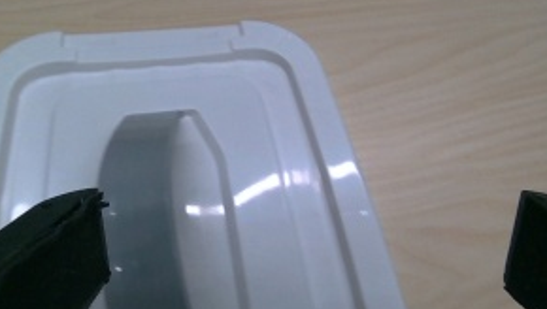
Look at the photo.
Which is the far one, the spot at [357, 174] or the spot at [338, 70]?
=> spot at [338, 70]
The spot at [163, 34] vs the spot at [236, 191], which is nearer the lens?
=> spot at [236, 191]
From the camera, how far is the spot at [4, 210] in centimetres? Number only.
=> 17.0
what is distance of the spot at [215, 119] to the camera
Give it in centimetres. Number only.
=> 19.9
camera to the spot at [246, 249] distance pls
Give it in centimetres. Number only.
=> 17.3
